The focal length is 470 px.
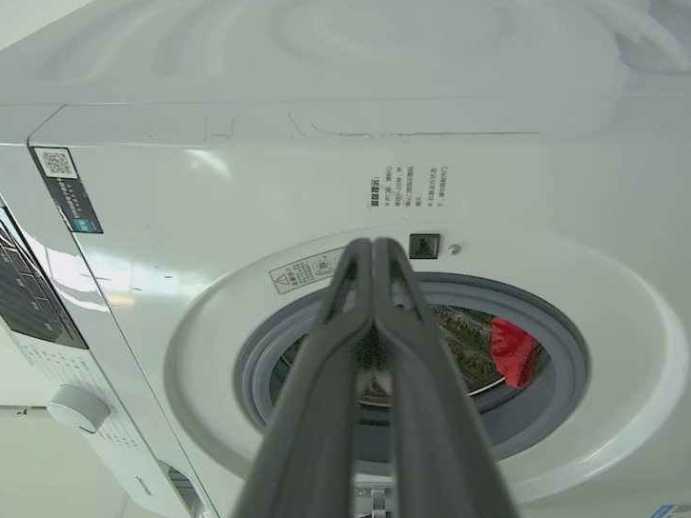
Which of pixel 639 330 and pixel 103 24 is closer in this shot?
pixel 639 330

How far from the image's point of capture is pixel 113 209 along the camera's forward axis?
31.3cm

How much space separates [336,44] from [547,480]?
565 millimetres

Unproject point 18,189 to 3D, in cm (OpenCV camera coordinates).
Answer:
(-21.3, -4.5, 30.9)

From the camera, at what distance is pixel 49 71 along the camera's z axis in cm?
36.2

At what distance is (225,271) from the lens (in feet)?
1.140

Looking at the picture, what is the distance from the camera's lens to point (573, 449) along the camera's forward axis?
55.1 cm

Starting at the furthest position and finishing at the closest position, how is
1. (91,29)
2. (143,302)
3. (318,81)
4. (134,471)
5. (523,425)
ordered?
(134,471)
(523,425)
(91,29)
(143,302)
(318,81)

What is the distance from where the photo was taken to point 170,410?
48.2cm

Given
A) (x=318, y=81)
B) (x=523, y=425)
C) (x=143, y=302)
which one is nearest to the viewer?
(x=318, y=81)

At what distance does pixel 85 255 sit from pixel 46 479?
136.9 cm

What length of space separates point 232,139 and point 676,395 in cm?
46.4

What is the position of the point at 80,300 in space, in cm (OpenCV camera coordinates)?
(-20.8, 3.2, 38.0)

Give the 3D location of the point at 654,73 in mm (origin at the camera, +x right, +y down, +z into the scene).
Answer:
(235, -141, 334)

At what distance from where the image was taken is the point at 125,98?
322 mm

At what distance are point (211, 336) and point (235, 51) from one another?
24.9 centimetres

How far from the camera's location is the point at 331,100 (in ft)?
1.011

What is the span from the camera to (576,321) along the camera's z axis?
0.403 m

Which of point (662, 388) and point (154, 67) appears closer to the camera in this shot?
point (154, 67)

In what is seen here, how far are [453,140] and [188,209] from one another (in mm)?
174

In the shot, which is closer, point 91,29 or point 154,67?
point 154,67

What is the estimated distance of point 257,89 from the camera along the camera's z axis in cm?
32.8

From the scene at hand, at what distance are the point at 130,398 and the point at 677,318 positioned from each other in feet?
1.636
